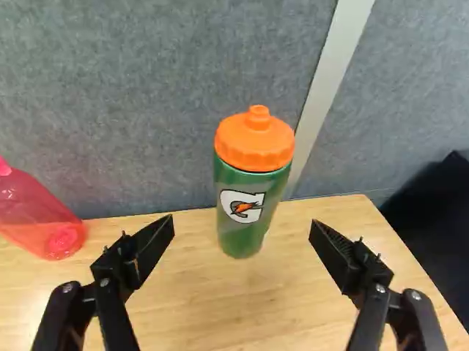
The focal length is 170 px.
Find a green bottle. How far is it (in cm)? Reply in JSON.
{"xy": [254, 142], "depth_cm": 13.2}
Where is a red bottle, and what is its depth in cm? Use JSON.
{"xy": [46, 221], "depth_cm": 20.7}
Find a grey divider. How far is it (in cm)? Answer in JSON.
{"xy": [118, 89], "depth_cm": 19.2}
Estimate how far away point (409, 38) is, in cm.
20.1
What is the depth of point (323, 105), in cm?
24.8
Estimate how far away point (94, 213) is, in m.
0.330
